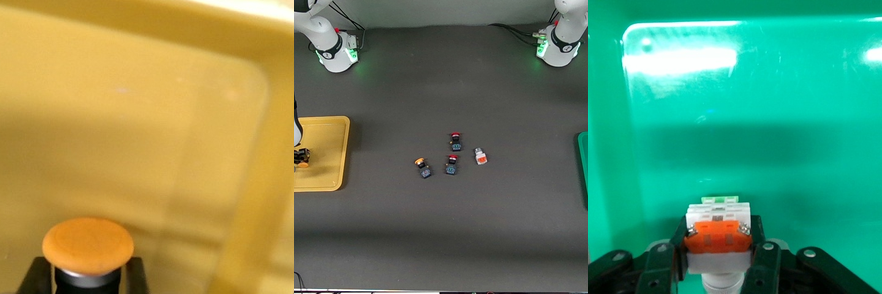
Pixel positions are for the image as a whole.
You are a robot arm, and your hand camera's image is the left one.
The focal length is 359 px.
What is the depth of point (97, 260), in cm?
13.9
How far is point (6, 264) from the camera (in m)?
0.18
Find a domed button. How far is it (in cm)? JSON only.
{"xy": [88, 256], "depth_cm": 14.0}
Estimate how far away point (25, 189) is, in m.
0.17
